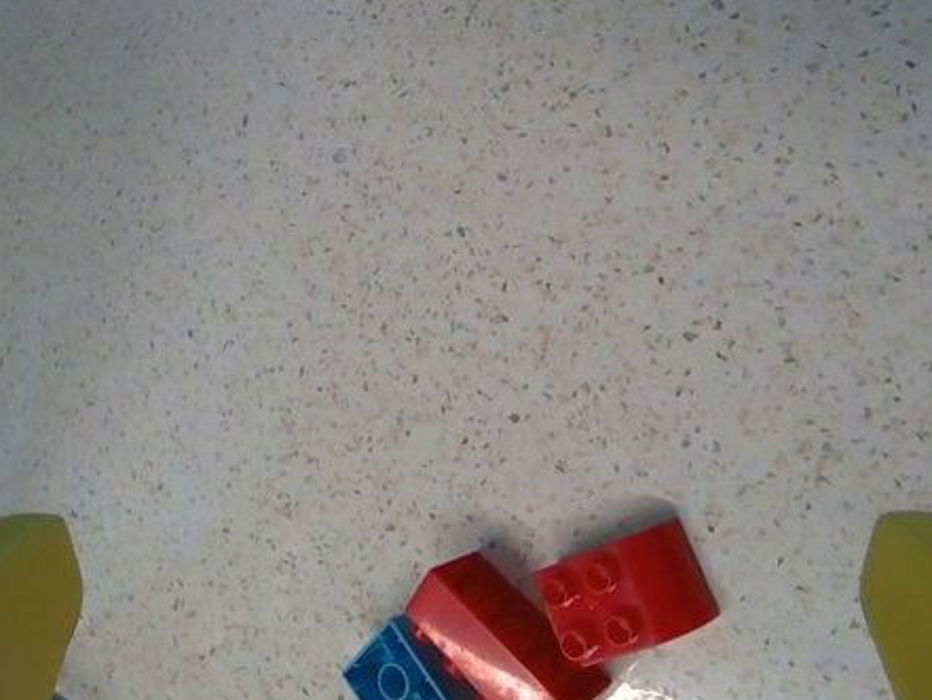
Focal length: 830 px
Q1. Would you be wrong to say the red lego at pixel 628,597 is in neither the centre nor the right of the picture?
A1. Yes.

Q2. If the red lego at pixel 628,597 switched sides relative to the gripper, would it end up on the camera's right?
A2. No.

